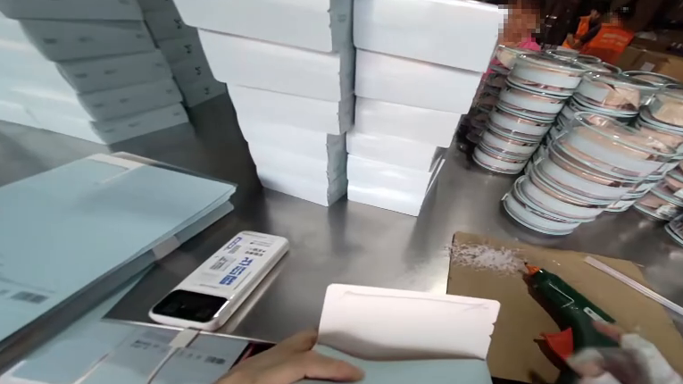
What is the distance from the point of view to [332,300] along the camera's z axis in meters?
0.235

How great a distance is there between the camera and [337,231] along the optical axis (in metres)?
0.574

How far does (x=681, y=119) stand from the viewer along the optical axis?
305 millimetres

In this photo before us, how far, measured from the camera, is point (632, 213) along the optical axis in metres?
0.506

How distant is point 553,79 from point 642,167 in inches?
11.48

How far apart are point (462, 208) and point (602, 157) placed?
383mm

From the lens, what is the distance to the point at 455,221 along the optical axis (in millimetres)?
666

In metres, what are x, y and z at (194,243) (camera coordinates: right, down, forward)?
(-0.201, 0.099, 0.503)

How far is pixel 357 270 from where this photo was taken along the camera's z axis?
55.0 cm

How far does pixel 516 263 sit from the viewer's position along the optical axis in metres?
0.391

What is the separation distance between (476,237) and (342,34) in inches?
16.27

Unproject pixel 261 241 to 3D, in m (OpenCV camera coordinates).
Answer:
(-0.100, 0.089, 0.438)

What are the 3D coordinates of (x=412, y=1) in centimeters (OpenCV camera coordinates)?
(6.0, -21.8, 23.5)

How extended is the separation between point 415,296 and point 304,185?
34.4 cm

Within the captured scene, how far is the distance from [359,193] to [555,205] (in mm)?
418

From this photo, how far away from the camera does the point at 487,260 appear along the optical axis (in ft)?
1.313

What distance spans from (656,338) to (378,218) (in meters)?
0.472

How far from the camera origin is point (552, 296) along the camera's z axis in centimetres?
31.6
